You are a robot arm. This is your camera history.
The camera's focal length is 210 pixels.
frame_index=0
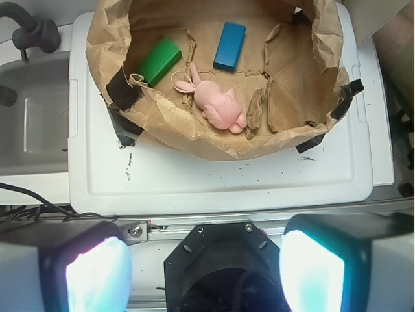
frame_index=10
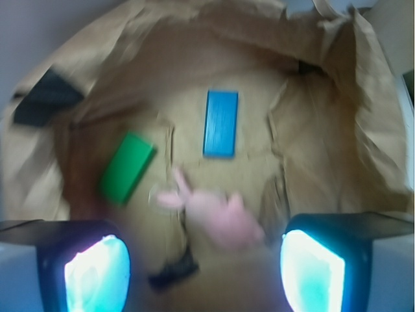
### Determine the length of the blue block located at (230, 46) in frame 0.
Around 6.5 centimeters, longest side.

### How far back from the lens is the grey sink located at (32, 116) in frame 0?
About 30.2 centimeters.

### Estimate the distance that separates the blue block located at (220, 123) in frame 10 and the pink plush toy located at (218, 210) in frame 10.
Approximately 8.1 centimeters.

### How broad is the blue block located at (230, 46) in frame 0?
3.0 centimeters, roughly.

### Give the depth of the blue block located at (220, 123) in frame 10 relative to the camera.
The blue block located at (220, 123) in frame 10 sits about 20.3 centimeters away.

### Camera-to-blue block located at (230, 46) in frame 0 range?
Its depth is about 27.9 centimeters.

